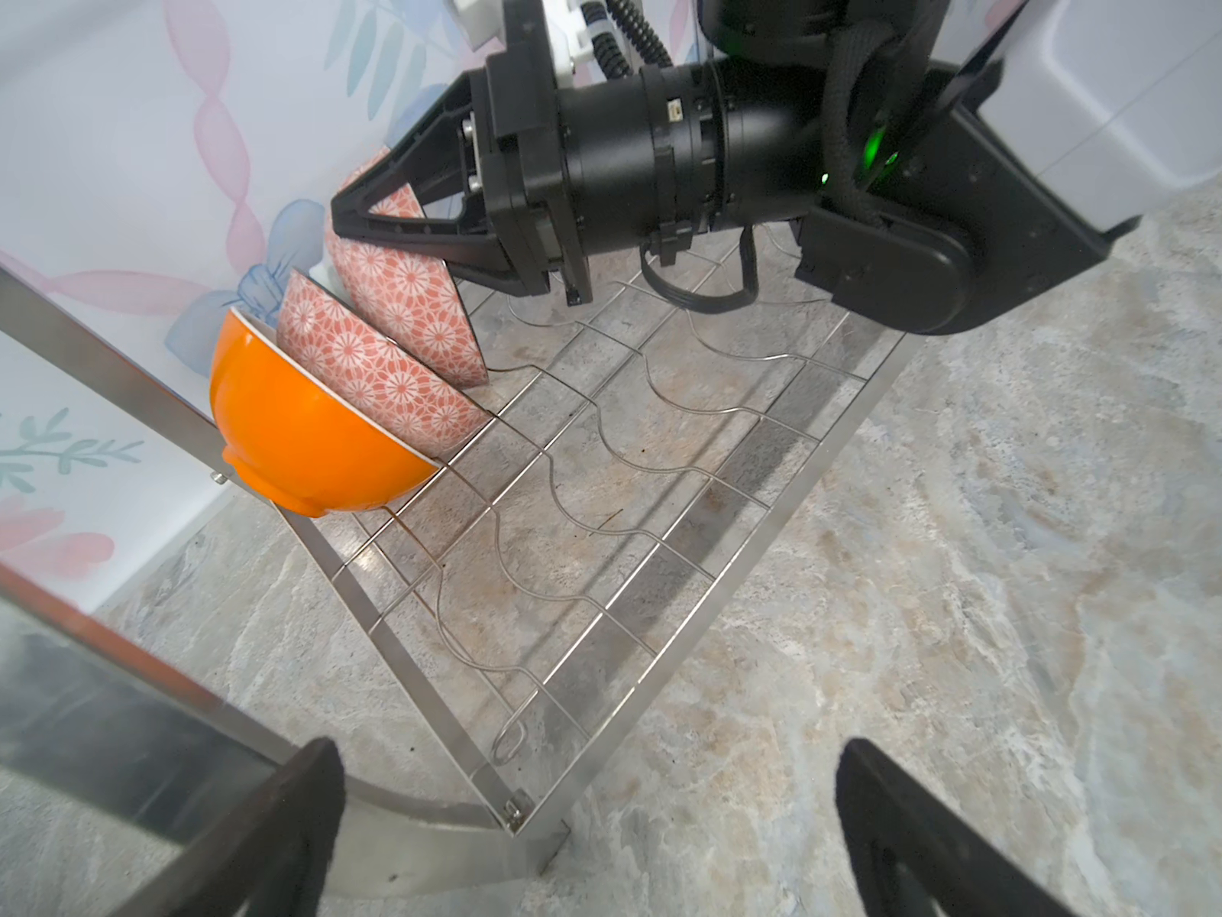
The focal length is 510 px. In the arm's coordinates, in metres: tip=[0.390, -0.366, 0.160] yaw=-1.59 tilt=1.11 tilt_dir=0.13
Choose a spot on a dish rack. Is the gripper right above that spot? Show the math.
Dish rack: pixel (674, 508)
Spot straight below the gripper: (696, 820)
Error right in the image ≈ 0.005 m (measured parallel to the ground, though from here the point appears left of the landing spot)
Error up in the image ≈ 0.134 m
Image right, in the arm's axes = (cos(yaw), sin(yaw)) = (cos(-1.59), sin(-1.59)) = (-0.019, -1.000)
Image up, in the arm's axes = (-sin(yaw), cos(yaw)) = (1.000, -0.019)
Move = error right * image right + error up * image up = 0.005 * (-0.019, -1.000) + 0.134 * (1.000, -0.019) = (0.134, -0.008) m
Goal = tip + move = (0.390, -0.366) + (0.134, -0.008) = (0.524, -0.374) m
Distance to move = sqrt(0.134^2 + (-0.008)^2) = 0.134 m
Lined up (within 0.02 m)? 0.134 >= 0.02, so no
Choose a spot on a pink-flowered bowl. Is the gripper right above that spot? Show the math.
Pink-flowered bowl: pixel (403, 293)
Spot straight below the gripper: (696, 820)
Error right in the image ≈ -0.086 m
Error up in the image ≈ 0.175 m
Image right, in the arm's axes = (cos(yaw), sin(yaw)) = (cos(-1.59), sin(-1.59)) = (-0.019, -1.000)
Image up, in the arm's axes = (-sin(yaw), cos(yaw)) = (1.000, -0.019)
Move = error right * image right + error up * image up = -0.086 * (-0.019, -1.000) + 0.175 * (1.000, -0.019) = (0.177, 0.083) m
Goal = tip + move = (0.390, -0.366) + (0.177, 0.083) = (0.567, -0.283) m
Distance to move = sqrt(0.177^2 + 0.083^2) = 0.195 m
Lined up (within 0.02 m)? 0.195 >= 0.02, so no
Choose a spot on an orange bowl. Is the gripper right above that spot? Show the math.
Orange bowl: pixel (301, 436)
Spot straight below the gripper: (696, 820)
Error right in the image ≈ -0.137 m
Error up in the image ≈ 0.127 m
Image right, in the arm's axes = (cos(yaw), sin(yaw)) = (cos(-1.59), sin(-1.59)) = (-0.019, -1.000)
Image up, in the arm's axes = (-sin(yaw), cos(yaw)) = (1.000, -0.019)
Move = error right * image right + error up * image up = -0.137 * (-0.019, -1.000) + 0.127 * (1.000, -0.019) = (0.130, 0.135) m
Goal = tip + move = (0.390, -0.366) + (0.130, 0.135) = (0.520, -0.231) m
Distance to move = sqrt(0.130^2 + 0.135^2) = 0.187 m
Lined up (within 0.02 m)? 0.187 >= 0.02, so no
